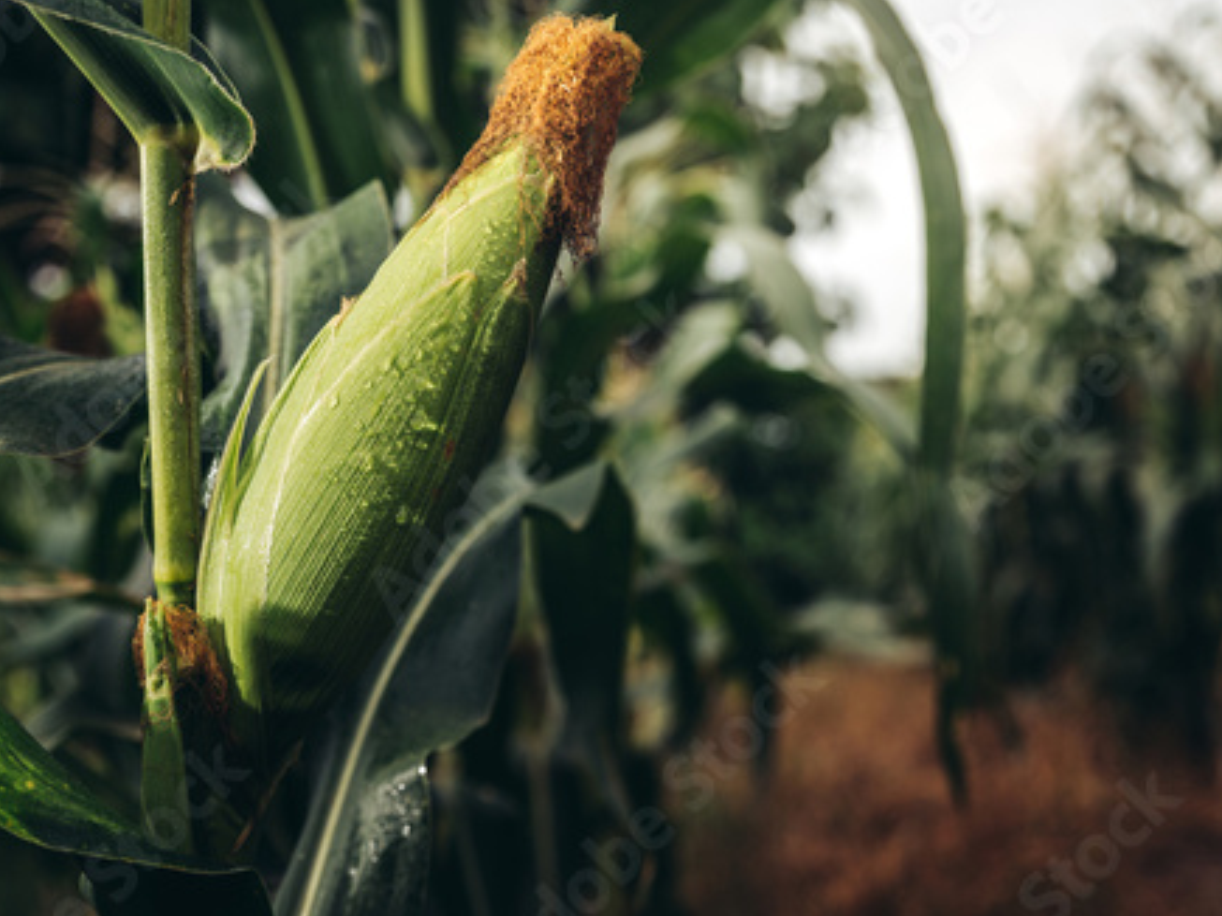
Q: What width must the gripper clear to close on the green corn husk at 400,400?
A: It measures about 7 cm.
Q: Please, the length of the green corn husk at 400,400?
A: About 26 cm, I think.
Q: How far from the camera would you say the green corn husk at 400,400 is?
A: Roughly 40 cm.
